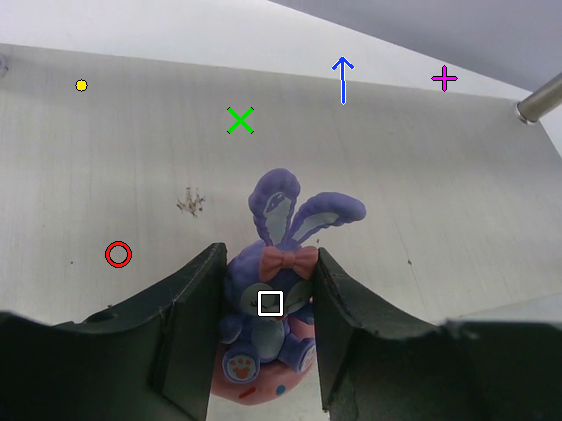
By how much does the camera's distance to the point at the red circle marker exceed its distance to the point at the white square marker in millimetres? 44 mm more distance.
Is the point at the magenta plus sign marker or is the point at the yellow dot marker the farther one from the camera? The point at the magenta plus sign marker is more distant.
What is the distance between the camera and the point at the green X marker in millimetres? The depth is 231 mm.
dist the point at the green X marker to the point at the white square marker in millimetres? The distance is about 143 mm.
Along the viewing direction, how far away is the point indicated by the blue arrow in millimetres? Roughly 398 mm.
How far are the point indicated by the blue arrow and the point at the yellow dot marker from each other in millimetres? ~292 mm
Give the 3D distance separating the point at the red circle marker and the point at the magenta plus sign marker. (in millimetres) They're about 453 mm apart.
